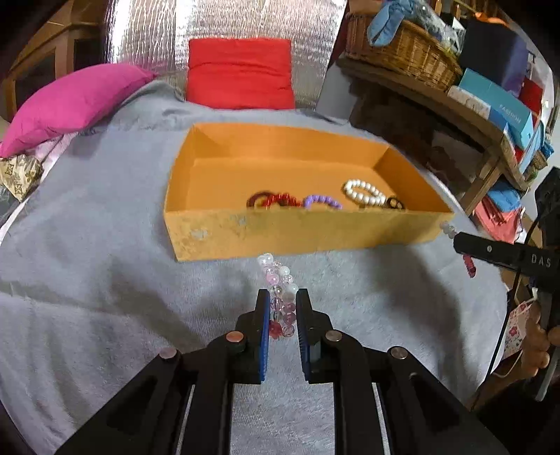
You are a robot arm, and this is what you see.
Of the point at column 365, row 340 and the point at column 271, row 102, the camera is closer to the point at column 365, row 340.
Of the point at column 124, row 127 and the point at column 259, row 242, the camera is closer to the point at column 259, row 242.
Of the point at column 425, row 268 and the point at column 144, row 285, the camera is closer to the point at column 144, row 285.
The depth of the point at column 261, row 220 is 169 mm.
Going straight from the point at column 259, row 242 to the point at column 261, row 220 covers 27 mm.
